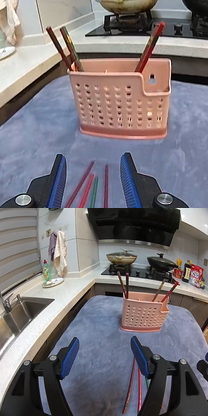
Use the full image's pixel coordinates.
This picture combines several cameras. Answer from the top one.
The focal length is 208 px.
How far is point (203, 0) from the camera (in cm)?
70.1
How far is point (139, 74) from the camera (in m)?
0.331
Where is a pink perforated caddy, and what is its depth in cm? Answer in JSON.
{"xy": [122, 102], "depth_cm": 37.2}
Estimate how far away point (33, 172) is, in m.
0.368
